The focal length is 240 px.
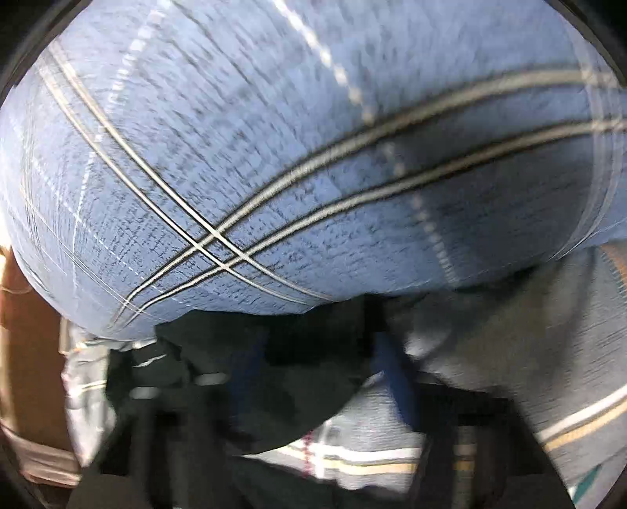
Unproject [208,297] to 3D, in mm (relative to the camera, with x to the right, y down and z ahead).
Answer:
(-64, 16, 128)

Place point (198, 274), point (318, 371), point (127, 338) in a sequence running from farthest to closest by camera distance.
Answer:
1. point (127, 338)
2. point (318, 371)
3. point (198, 274)

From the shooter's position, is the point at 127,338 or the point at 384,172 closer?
the point at 384,172

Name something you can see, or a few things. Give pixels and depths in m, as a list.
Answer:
- pants (294,352): 0.133 m
- blue plaid blanket (274,157): 0.051 m
- grey-white woven cover (510,333): 0.094 m

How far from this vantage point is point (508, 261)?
8.1cm

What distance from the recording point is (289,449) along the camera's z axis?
12.9cm

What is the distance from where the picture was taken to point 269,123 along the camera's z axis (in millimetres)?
43

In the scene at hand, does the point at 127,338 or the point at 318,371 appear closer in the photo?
the point at 318,371

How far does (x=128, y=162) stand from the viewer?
5.0 centimetres

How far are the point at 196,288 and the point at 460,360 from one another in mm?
146

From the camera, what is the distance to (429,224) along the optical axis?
0.212 ft

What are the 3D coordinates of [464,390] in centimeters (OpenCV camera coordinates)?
(7.4, 6.2, 9.5)

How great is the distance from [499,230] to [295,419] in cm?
14.6

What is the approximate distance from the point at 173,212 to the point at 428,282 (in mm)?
109

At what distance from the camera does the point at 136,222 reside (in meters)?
0.074

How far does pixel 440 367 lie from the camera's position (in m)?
0.108

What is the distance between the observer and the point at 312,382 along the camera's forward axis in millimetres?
128
